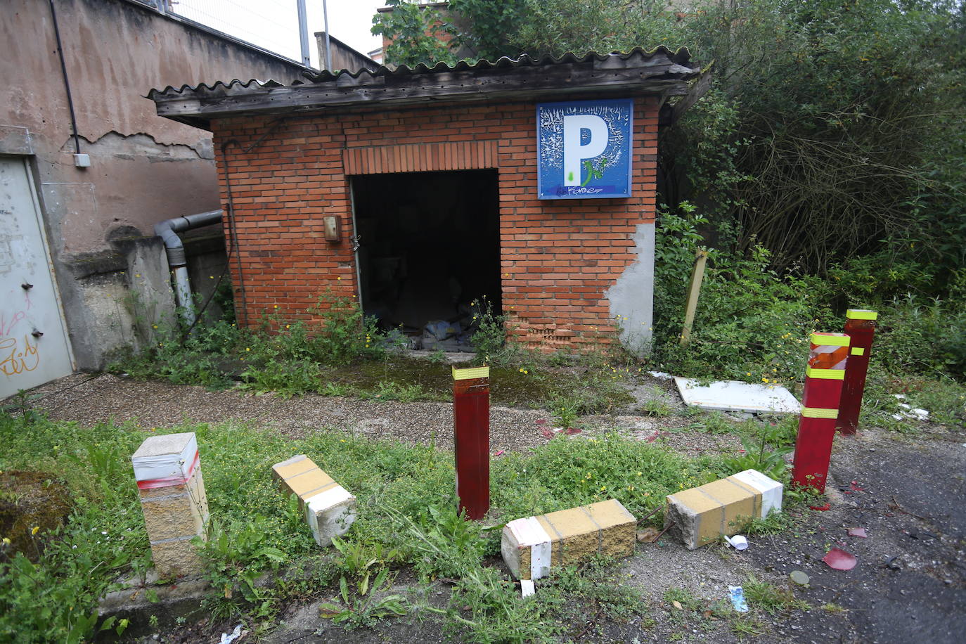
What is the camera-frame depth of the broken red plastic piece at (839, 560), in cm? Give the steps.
Edges: (825, 554), (854, 567)
Physical size across the view ≈ 16.8 cm
Apparent size = sqrt((854 - 825)^2 + (567 - 554)^2) = 32 px
Focal length ≈ 540 px
Distance from the camera = focal length * physical size / apparent size = 540 * 16.8 / 32 = 283.5 cm
